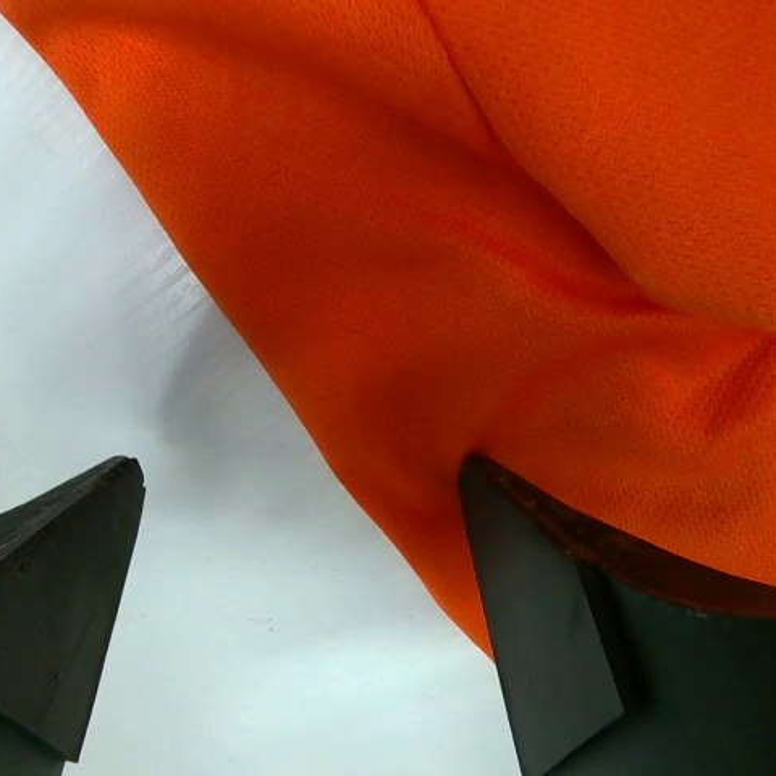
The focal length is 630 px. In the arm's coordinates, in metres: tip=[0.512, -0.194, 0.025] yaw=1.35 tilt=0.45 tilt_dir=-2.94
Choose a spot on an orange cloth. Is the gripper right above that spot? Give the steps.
Orange cloth: pixel (524, 233)
Where the gripper would land: (305, 448)
Error right in the picture: about 0.044 m
Error up in the picture: about 0.056 m
Picture right, in the arm's axes = (cos(yaw), sin(yaw)) = (cos(1.35), sin(1.35)) = (0.219, 0.976)
Picture up, in the arm's axes = (-sin(yaw), cos(yaw)) = (-0.976, 0.219)
Move = error right * picture right + error up * picture up = 0.044 * (0.219, 0.976) + 0.056 * (-0.976, 0.219) = (-0.045, 0.055) m
Goal = tip + move = (0.512, -0.194) + (-0.045, 0.055) = (0.467, -0.139) m
Length of the move = sqrt((-0.045)^2 + 0.055^2) = 0.071 m
Lined up (within 0.02 m)? 0.071 >= 0.02, so no
